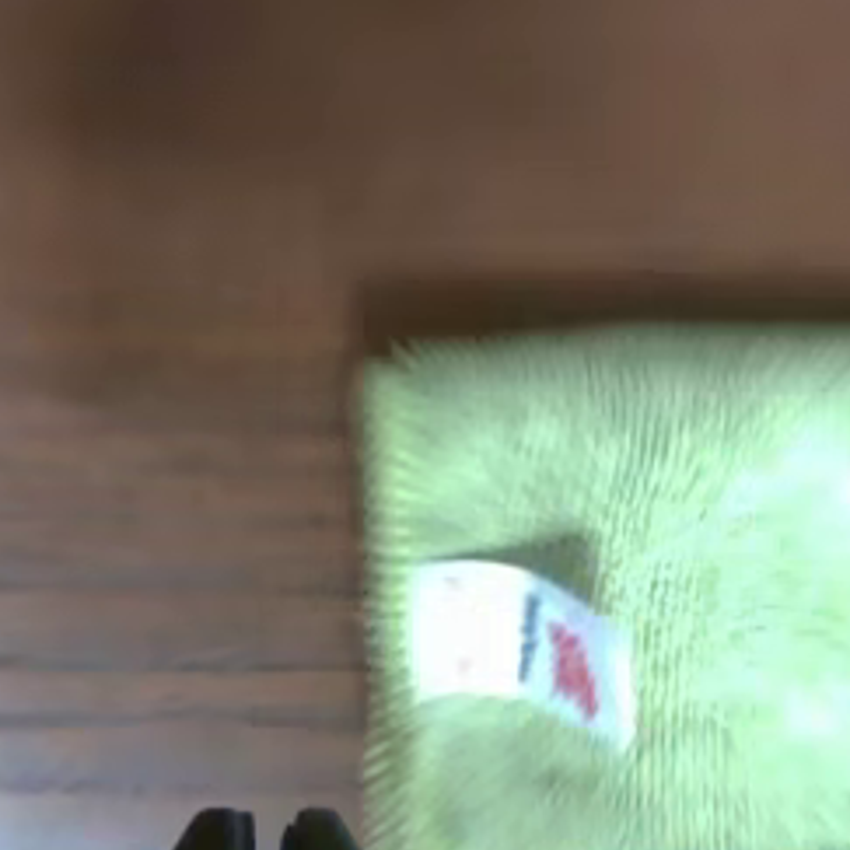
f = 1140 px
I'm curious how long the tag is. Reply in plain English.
I'd guess 4.0 cm.
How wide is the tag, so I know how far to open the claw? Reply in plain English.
roughly 2.0 cm
